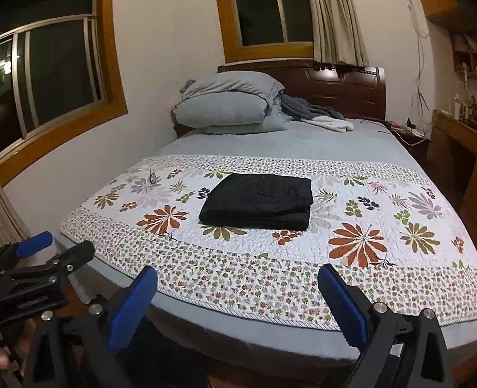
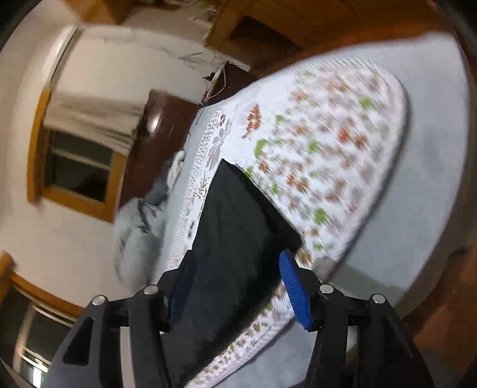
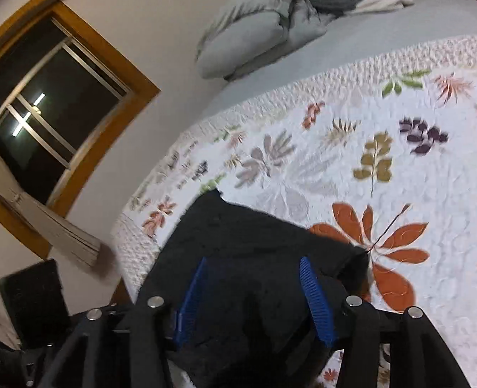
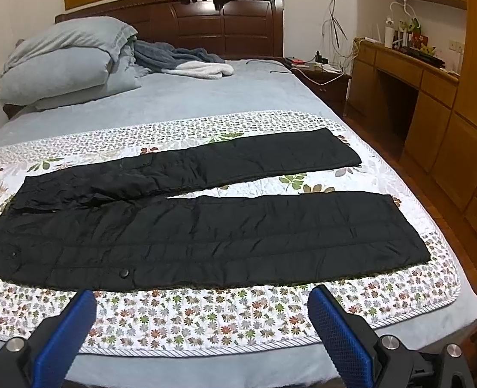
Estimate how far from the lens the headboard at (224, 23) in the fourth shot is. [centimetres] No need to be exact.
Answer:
About 172 centimetres from the camera.
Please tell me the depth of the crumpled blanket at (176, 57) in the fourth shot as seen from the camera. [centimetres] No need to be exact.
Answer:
The depth is 146 centimetres.
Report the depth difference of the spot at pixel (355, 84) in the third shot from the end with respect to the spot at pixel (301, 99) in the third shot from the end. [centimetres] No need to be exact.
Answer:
Close to -7 centimetres.
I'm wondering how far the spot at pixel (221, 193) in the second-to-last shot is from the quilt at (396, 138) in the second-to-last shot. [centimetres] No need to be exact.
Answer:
That's roughly 38 centimetres.
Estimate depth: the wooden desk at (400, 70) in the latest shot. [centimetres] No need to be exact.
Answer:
I'd say 154 centimetres.
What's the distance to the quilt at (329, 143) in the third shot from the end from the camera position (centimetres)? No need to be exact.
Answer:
Roughly 17 centimetres from the viewpoint.
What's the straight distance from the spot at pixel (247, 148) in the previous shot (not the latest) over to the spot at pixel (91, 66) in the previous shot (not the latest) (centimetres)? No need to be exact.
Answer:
186 centimetres
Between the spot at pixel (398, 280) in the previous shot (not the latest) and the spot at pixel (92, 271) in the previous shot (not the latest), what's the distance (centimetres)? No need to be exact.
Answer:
Around 192 centimetres.
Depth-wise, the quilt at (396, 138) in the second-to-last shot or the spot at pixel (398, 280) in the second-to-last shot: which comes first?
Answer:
Pretty sure it's the spot at pixel (398, 280) in the second-to-last shot.
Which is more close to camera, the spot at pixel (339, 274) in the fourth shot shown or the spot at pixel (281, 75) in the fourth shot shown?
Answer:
The closer one is the spot at pixel (339, 274) in the fourth shot shown.
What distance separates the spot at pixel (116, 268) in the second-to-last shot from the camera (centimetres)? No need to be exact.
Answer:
I'd say 155 centimetres.
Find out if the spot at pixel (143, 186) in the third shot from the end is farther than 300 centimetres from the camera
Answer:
No
